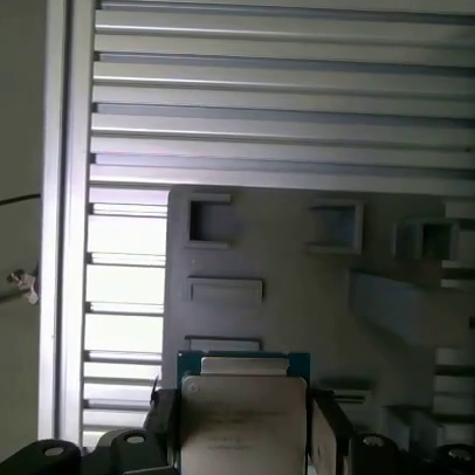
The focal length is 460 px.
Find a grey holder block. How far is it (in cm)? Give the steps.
Pixel: (201, 289)
Endpoints: (186, 290), (262, 293)
Size in pixels = sqrt((262 - 186)^2 + (293 - 290)^2) = 76 px
True size ≈ 5.8 cm
Distance = focal length * true size / size in pixels = 460 * 5.8 / 76 = 35.1 cm
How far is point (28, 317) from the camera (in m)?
1.218
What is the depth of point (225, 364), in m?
0.159
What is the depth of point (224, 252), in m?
0.362
